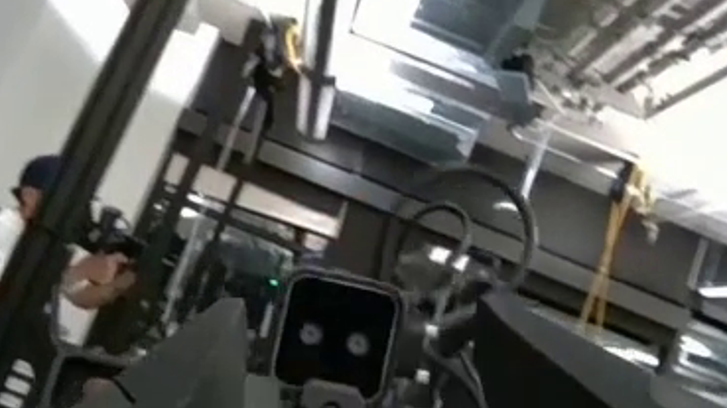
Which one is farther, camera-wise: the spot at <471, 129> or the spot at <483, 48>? spot at <471, 129>
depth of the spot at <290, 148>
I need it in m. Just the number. 4.27
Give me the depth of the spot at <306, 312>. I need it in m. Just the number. 0.24
